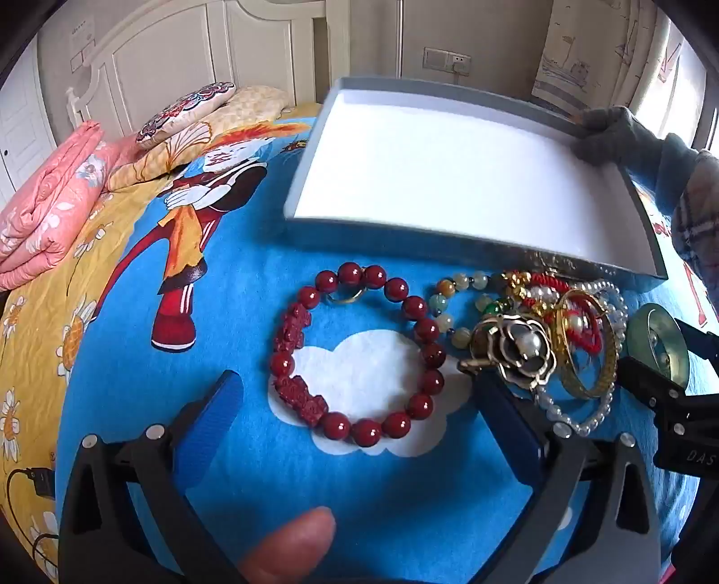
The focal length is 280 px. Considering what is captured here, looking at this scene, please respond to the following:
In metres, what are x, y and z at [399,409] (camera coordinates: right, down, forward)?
(0.017, 0.046, 0.105)

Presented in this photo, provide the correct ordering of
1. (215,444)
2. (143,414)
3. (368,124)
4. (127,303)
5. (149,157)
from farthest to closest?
(149,157) → (368,124) → (127,303) → (143,414) → (215,444)

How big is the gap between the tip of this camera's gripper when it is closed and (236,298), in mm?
74

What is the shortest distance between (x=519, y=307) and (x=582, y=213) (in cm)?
11.7

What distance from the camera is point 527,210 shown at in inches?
5.89

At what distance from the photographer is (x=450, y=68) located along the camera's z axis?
699 mm

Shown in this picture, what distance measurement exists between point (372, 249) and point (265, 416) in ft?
0.324

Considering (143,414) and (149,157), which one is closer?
(143,414)

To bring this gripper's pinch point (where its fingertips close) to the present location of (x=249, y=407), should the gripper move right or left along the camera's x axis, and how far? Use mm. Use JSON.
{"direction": "left", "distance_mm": 47}

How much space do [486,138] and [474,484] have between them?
0.731 feet

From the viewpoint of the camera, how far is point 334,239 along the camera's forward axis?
14.4cm

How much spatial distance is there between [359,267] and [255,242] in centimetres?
7.5

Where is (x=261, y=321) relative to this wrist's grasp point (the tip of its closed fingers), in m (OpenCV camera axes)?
(-0.048, -0.022, 0.001)

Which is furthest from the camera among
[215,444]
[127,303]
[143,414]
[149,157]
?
[149,157]

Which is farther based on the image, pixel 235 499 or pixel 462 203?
pixel 462 203

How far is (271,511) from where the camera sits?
0.262 ft

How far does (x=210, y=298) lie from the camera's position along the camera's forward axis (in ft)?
0.461

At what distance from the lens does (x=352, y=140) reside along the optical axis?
17.2 centimetres

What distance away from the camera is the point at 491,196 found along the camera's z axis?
6.03 inches

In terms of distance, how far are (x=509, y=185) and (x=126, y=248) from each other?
0.302m

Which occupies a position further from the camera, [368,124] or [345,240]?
[368,124]

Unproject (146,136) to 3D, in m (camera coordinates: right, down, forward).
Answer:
(-0.646, -0.487, 0.549)

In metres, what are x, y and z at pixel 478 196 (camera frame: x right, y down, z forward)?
(0.075, -0.062, 0.153)

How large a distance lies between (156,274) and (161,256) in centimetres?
1.8

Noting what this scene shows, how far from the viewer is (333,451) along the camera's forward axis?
9.6 centimetres

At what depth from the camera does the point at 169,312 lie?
0.440 ft

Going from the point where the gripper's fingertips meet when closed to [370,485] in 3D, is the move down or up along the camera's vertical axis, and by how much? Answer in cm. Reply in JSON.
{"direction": "down", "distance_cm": 3.8}
